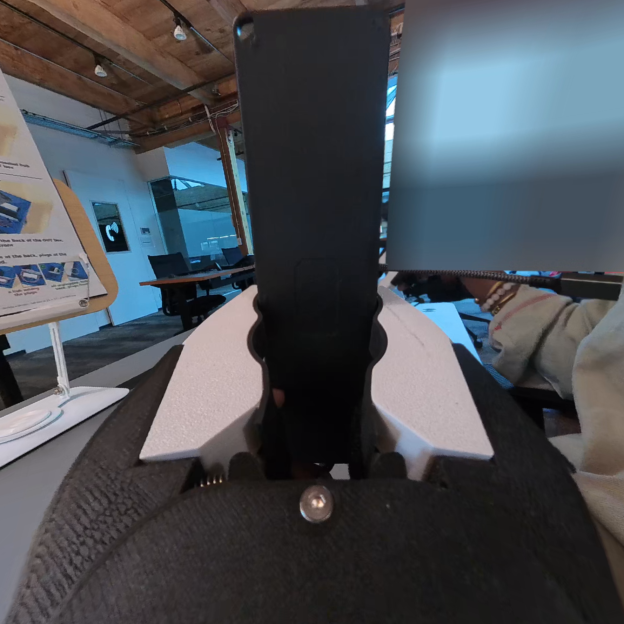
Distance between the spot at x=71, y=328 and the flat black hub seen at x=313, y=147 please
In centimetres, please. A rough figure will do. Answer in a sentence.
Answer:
The actual distance between the spot at x=71, y=328 and the flat black hub seen at x=313, y=147 is close to 543 cm.
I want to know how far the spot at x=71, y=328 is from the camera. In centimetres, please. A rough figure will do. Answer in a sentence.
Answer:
The range from the camera to the spot at x=71, y=328 is 424 cm.
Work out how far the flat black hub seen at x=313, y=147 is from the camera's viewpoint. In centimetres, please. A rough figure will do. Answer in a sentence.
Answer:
The z-distance from the camera to the flat black hub seen at x=313, y=147 is 9 cm.
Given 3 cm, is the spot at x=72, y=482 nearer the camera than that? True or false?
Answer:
false
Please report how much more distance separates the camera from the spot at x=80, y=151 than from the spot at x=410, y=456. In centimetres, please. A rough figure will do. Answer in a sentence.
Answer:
The additional distance from the camera to the spot at x=80, y=151, beyond the spot at x=410, y=456, is 434 cm.
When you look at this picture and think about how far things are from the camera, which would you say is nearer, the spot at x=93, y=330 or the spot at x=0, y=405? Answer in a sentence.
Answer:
Comparing the spot at x=93, y=330 with the spot at x=0, y=405, the nearer to the camera is the spot at x=0, y=405.
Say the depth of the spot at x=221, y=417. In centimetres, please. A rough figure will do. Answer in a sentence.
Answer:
Seen from the camera, the spot at x=221, y=417 lies at a depth of 7 cm.
